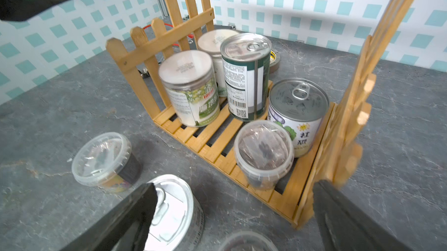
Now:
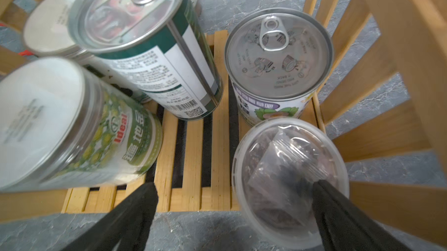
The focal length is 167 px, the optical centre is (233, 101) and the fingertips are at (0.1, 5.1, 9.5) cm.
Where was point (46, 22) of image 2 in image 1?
[207, 39]
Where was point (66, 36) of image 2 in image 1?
[217, 47]
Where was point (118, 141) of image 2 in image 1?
[204, 98]
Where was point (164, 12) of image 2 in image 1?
[255, 56]
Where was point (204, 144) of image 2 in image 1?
[235, 135]
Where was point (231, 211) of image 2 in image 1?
[228, 177]
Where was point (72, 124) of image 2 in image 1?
[199, 77]
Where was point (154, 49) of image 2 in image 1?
[244, 67]
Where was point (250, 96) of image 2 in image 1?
[273, 109]
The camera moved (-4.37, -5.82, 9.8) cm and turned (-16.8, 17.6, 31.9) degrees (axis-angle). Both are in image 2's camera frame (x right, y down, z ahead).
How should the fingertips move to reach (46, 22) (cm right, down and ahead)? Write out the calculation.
In image 1: (207, 39)
Lens distortion: small, but non-square pixels can throw off triangulation
Estimated depth ≈ 14.5 cm
Right of the camera ≈ -16.4 cm
Down from the camera ≈ -6.4 cm
From the fingertips = (right, down, depth) - fingertips = (-16.4, -6.4, 14.5) - (0.1, 5.1, 9.5) = (-16.5, -11.5, 5.0) cm
Would closing now pinch that exact spot? no
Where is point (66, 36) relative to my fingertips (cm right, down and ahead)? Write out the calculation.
In image 1: (217, 47)
Lens distortion: small, but non-square pixels can throw off triangulation
Estimated depth ≈ 13.4 cm
Right of the camera ≈ -13.5 cm
Down from the camera ≈ -4.8 cm
From the fingertips = (right, down, depth) - fingertips = (-13.5, -4.8, 13.4) - (0.1, 5.1, 9.5) = (-13.6, -9.9, 3.9) cm
Would closing now pinch that exact spot? no
